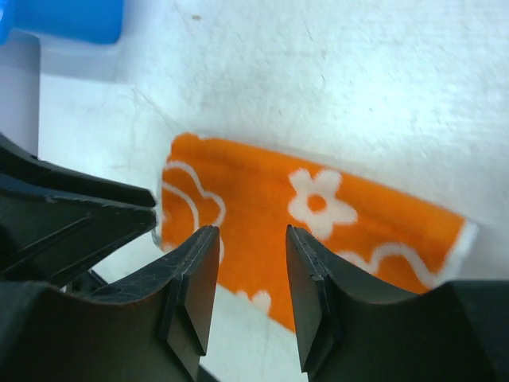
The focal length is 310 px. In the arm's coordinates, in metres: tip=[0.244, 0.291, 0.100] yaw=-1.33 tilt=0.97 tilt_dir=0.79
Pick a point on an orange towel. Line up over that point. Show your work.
Orange towel: at (246, 190)
Spot straight below the gripper: (323, 208)
Gap right in the image ≈ -0.067 m
Gap up in the image ≈ 0.009 m
Image right, in the arm's axes = (cos(yaw), sin(yaw)) = (cos(-1.33), sin(-1.33)) = (0.238, -0.971)
Image up, in the arm's axes = (-sin(yaw), cos(yaw)) = (0.971, 0.238)
Move = gap right × image right + gap up × image up = -0.067 × (0.238, -0.971) + 0.009 × (0.971, 0.238) = (-0.007, 0.067) m
Goal = tip + move = (0.244, 0.291) + (-0.007, 0.067) = (0.237, 0.358) m
Distance to move = √((-0.007)² + 0.067²) = 0.067 m
Lined up already (within 0.02 m)? 0.067 ≥ 0.02, so no
